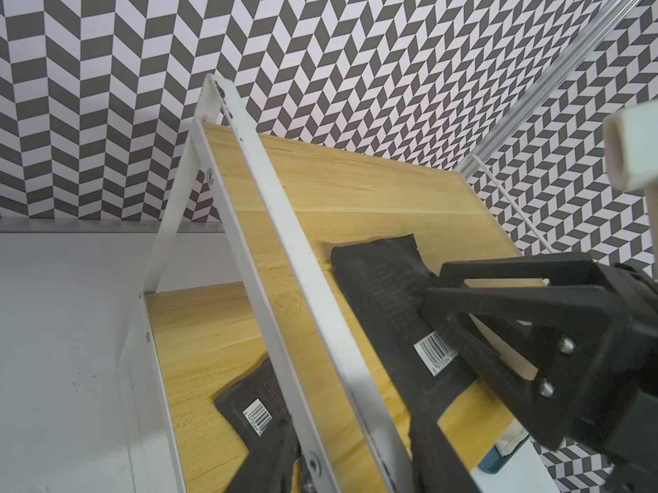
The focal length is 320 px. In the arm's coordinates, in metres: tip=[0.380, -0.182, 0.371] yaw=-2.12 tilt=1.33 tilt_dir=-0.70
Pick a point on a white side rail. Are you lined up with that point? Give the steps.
White side rail: pixel (311, 280)
Spot straight below the gripper: below the image
Gap right in the image ~ -0.007 m
Gap up in the image ~ 0.045 m
Image right, in the arm's axes = (cos(yaw), sin(yaw)) = (cos(-2.12), sin(-2.12)) = (-0.522, -0.853)
Image up, in the arm's axes = (-sin(yaw), cos(yaw)) = (0.853, -0.522)
Move = gap right * image right + gap up * image up = -0.007 * (-0.522, -0.853) + 0.045 * (0.853, -0.522) = (0.042, -0.018) m
Target = tip + move = (0.380, -0.182) + (0.042, -0.018) = (0.422, -0.200) m
Distance to move = sqrt(0.042**2 + (-0.018)**2) = 0.046 m
Lined up (within 0.02 m)? 0.046 >= 0.02, so no
